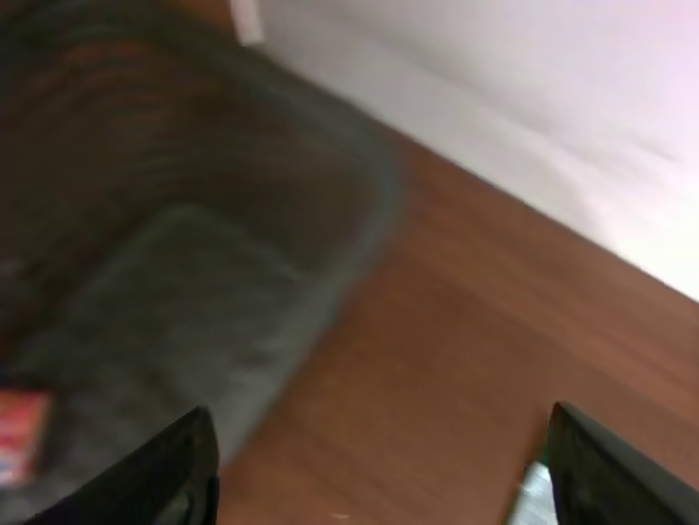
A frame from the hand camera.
Estimate the camera's range to the surface at <48, 290>. -> About 461 millimetres
Estimate the camera's range to the surface at <72, 490>. -> About 431 millimetres
Estimate the camera's range to the surface at <203, 120>. -> About 421 millimetres
Estimate the camera's range to the surface at <131, 222>. -> About 502 millimetres
Estimate the camera's range to the surface at <184, 353>. -> About 480 millimetres
